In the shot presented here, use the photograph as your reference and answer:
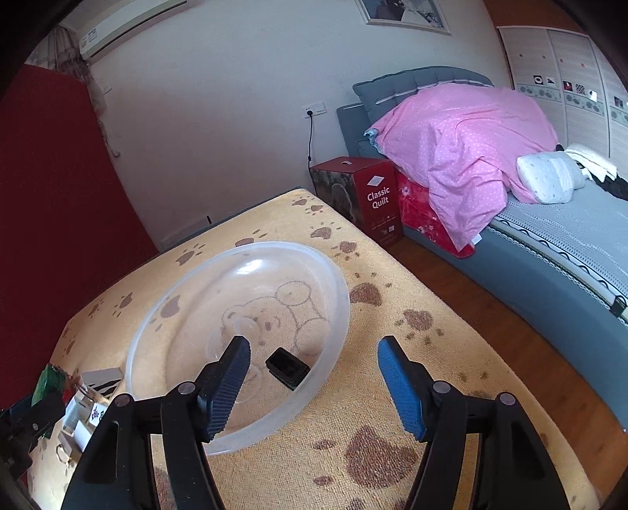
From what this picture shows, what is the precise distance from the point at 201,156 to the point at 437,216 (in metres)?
1.427

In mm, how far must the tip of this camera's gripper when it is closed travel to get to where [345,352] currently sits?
52

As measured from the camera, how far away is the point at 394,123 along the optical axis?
3.871ft

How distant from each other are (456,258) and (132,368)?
123.7 cm

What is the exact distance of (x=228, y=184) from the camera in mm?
1441

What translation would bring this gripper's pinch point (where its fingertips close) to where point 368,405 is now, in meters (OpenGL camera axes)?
(0.033, -0.045, -0.007)

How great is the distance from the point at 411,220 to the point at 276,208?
1.056m

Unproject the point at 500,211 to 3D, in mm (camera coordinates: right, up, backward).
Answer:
(734, 260, -732)

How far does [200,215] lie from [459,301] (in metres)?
1.611

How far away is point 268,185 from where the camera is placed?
1.528 metres

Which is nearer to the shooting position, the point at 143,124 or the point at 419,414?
the point at 419,414

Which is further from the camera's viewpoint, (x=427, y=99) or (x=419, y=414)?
(x=427, y=99)

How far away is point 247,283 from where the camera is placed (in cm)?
27.0

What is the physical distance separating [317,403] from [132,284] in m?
0.449

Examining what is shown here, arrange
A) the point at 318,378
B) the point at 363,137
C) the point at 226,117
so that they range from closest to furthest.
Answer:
the point at 318,378, the point at 226,117, the point at 363,137

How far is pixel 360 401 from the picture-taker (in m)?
0.140

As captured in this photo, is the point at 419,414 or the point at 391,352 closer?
the point at 419,414

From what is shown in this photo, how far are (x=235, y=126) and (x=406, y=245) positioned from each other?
1303 mm

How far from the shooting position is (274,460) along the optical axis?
0.120 m

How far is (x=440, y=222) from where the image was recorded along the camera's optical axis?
1.042 meters

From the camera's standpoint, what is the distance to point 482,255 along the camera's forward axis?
0.869 meters

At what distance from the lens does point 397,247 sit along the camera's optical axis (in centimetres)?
137.1

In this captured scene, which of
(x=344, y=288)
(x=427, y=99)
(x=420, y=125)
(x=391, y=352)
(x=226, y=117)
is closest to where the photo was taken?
(x=391, y=352)

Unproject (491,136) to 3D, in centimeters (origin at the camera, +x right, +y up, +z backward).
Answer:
(72.7, 57.9, -67.3)

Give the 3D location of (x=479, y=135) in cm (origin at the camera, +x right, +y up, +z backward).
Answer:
(65.0, 56.0, -67.5)

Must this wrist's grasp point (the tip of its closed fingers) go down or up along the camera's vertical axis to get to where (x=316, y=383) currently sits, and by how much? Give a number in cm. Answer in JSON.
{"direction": "down", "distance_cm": 2.2}

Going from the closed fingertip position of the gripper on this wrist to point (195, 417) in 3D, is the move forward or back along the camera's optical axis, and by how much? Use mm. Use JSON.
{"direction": "back", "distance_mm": 66}
